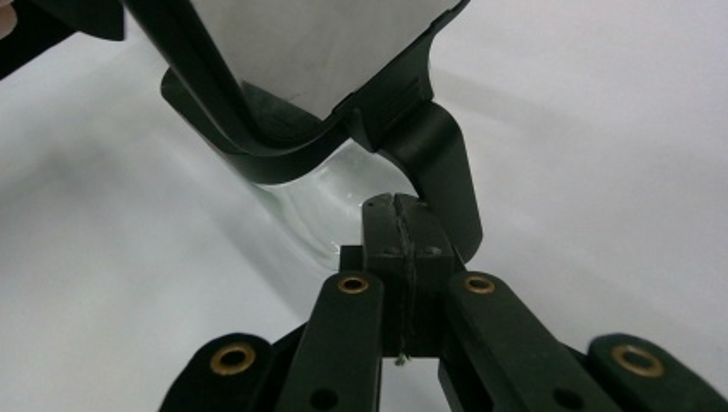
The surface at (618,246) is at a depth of 134 millimeters.
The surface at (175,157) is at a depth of 236 millimeters.
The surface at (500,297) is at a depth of 67 millimeters.
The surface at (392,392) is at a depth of 128 millimeters.
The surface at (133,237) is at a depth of 206 millimeters.
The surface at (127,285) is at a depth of 188 millimeters.
